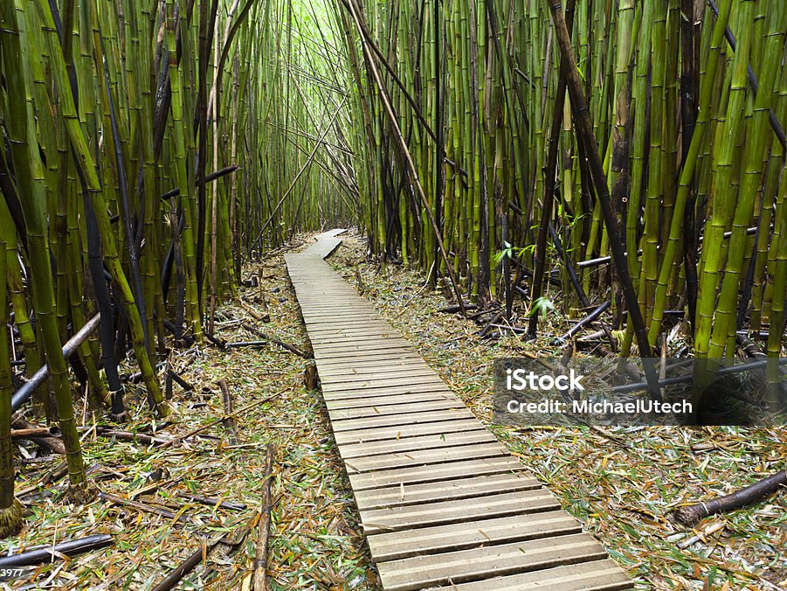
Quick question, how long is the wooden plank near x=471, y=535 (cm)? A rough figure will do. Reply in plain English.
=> 58 cm end to end.
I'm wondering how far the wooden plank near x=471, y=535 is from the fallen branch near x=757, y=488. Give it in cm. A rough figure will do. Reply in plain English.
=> ~86 cm
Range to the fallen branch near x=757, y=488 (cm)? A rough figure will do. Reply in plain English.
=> It's about 195 cm away.
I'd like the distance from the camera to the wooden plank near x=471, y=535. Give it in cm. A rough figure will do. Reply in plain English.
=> The wooden plank near x=471, y=535 sits about 185 cm away.
